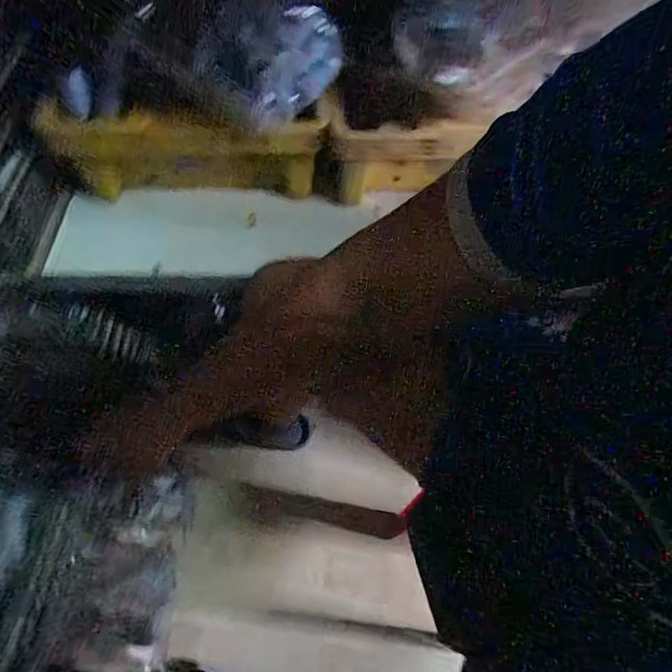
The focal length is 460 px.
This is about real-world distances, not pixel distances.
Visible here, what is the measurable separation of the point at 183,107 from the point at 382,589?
2.572ft

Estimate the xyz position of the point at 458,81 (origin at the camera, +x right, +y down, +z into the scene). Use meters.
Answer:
(0.148, -0.307, 0.554)

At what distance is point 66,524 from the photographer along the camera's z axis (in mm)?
714

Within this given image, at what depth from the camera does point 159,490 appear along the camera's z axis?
78.5 cm

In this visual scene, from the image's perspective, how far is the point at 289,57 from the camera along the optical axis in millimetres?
511

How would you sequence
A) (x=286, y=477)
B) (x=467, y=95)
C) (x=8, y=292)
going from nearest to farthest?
(x=467, y=95), (x=8, y=292), (x=286, y=477)

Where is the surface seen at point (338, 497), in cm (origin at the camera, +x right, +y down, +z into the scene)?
(0.5, 31.7, 90.1)

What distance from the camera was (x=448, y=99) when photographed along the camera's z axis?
0.533 meters

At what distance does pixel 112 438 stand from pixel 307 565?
0.402 m

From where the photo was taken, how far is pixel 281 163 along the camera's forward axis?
0.596 meters

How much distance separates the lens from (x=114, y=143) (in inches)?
23.48

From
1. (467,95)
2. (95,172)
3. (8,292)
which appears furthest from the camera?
(8,292)

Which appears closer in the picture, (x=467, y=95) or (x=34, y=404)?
(x=467, y=95)

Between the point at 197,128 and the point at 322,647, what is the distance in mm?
820

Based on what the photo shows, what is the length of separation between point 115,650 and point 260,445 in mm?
379

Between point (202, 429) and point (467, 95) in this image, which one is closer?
point (467, 95)

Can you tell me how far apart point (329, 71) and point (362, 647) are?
86.4 centimetres

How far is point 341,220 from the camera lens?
69.6 centimetres

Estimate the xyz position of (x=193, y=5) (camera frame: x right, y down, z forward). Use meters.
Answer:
(-0.143, -0.331, 0.461)

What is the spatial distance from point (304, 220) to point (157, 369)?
1.246 feet

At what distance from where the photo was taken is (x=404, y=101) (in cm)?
55.4

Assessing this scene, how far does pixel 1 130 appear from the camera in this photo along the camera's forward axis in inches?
22.28

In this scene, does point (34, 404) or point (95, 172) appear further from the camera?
point (34, 404)
